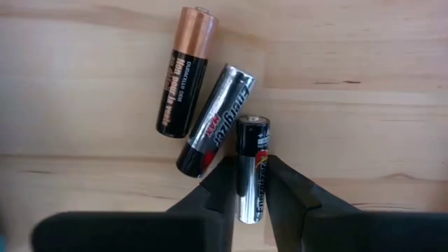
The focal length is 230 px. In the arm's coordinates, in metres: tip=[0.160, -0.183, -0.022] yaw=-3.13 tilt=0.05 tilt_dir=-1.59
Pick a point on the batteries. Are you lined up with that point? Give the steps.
Batteries: pixel (249, 164)
Where the gripper would land: (248, 167)
Error right in the picture ≈ -0.002 m
Error up in the picture ≈ 0.014 m
Picture right, in the arm's axes = (cos(yaw), sin(yaw)) = (cos(-3.13), sin(-3.13)) = (-1.000, -0.012)
Picture up, in the arm's axes = (-sin(yaw), cos(yaw)) = (0.012, -1.000)
Move = error right * picture right + error up * picture up = -0.002 * (-1.000, -0.012) + 0.014 * (0.012, -1.000) = (0.002, -0.014) m
New position = tip + move = (0.160, -0.183) + (0.002, -0.014) = (0.162, -0.197) m
Distance to move = sqrt(0.002^2 + (-0.014)^2) = 0.014 m
Lined up (within 0.02 m)? 0.014 < 0.02, so yes
